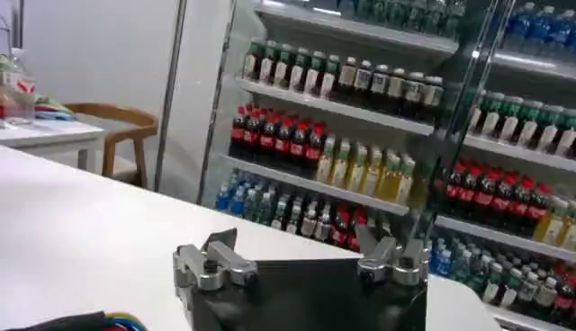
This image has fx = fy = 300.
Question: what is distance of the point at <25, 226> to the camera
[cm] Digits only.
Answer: 46

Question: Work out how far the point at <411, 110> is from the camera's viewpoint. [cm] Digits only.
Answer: 127

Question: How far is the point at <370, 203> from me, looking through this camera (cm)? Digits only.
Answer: 131

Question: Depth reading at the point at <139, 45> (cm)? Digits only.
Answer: 200

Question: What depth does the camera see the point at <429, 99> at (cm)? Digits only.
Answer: 123

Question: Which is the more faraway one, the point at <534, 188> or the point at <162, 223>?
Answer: point at <534, 188>

